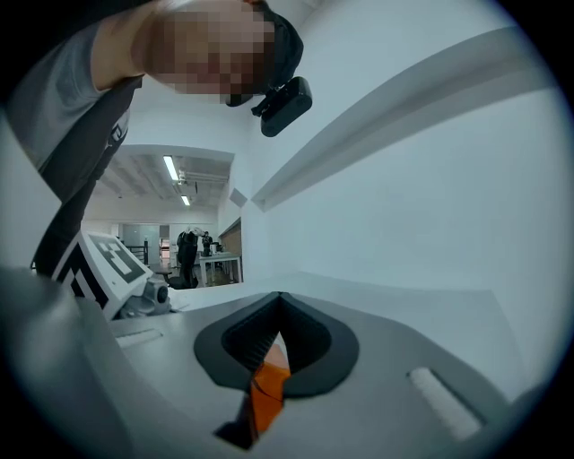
Query: From where the camera stands, is pixel (232, 146) or pixel (281, 208) closer?
(1) pixel (281, 208) (2) pixel (232, 146)
Result: 1
Query: Which object lies further away from the lens, pixel (299, 206) or pixel (187, 180)?
(1) pixel (187, 180) (2) pixel (299, 206)
Result: 1
Query: Calculate the distance from pixel (281, 229) to pixel (232, 146).
(1) 7.3 feet (2) 4.3 feet
Result: 2
